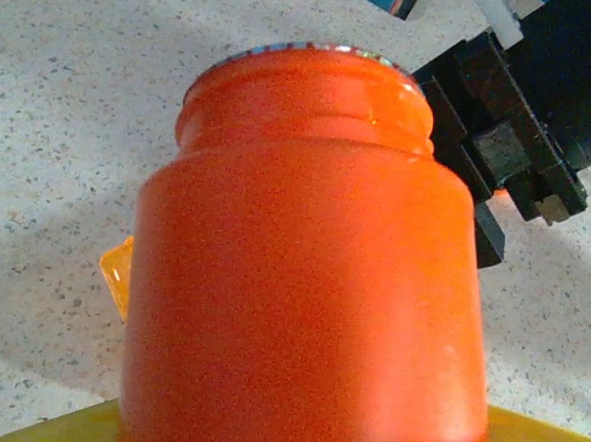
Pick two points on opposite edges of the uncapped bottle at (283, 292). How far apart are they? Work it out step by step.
True size: about 4.7 cm
Opposite edges: (130, 292), (478, 292)
Size in pixels = 478 - 130 = 348 px
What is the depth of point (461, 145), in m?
0.140
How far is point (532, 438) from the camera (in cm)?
6.8
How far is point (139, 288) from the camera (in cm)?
6.3
